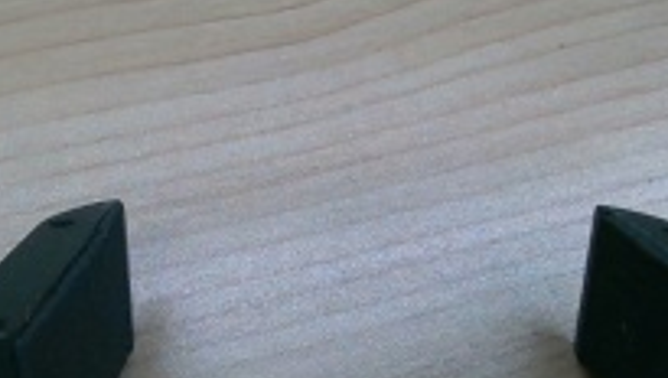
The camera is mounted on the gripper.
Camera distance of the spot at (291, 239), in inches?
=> Around 4.7 in.
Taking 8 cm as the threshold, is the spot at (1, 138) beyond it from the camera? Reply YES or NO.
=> YES.
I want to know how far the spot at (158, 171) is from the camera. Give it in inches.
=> Around 4.8 in.
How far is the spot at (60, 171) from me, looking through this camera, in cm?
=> Around 12.1 cm.
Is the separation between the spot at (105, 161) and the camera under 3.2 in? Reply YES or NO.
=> NO.
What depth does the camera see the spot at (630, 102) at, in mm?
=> Around 138 mm.
